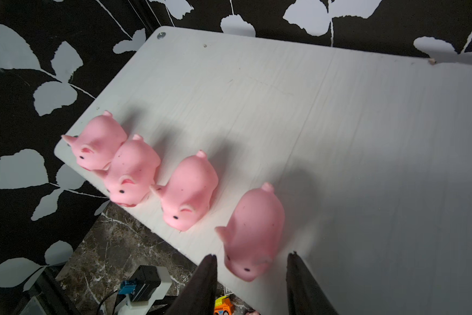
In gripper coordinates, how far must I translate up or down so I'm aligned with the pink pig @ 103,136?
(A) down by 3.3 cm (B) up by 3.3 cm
(B)
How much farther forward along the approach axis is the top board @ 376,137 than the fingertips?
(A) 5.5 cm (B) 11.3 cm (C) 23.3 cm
(A)
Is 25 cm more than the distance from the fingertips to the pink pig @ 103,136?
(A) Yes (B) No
(A)
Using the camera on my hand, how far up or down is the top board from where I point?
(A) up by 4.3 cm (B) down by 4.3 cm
(A)
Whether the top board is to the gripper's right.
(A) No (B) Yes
(B)
